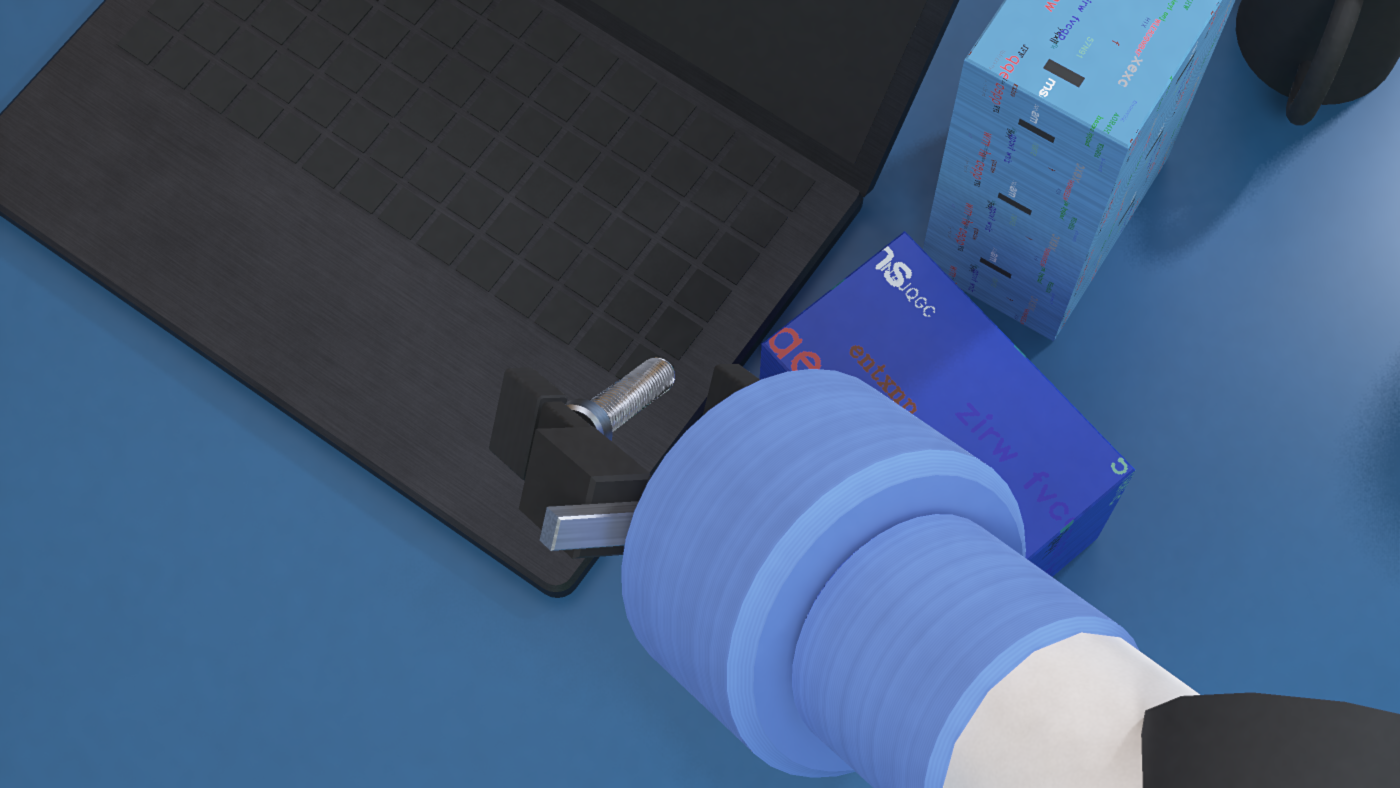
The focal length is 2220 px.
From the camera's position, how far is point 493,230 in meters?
0.858

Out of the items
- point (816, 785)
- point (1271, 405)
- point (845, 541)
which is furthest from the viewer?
point (1271, 405)

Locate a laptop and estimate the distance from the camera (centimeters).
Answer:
(462,203), 86.2 centimeters

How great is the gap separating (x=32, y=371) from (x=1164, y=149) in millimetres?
441

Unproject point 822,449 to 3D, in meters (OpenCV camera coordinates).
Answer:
(0.026, 0.012, 0.466)

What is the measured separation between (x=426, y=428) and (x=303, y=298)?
73mm

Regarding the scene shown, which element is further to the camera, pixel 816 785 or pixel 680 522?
pixel 816 785

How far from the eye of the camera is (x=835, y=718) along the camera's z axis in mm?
451

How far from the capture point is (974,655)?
1.400 ft

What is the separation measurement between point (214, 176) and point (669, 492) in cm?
44.2

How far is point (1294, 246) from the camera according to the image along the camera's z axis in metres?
0.869

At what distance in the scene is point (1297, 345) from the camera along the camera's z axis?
2.802ft

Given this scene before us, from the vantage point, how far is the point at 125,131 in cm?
87.5

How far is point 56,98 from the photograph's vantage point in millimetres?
880

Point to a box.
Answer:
(1061, 143)

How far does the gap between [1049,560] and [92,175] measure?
39.9cm

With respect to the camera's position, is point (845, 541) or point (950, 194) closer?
point (845, 541)

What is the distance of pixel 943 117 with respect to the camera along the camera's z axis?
89.0 centimetres

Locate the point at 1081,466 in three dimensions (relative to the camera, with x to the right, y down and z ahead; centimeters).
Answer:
(12.9, 2.5, 75.2)
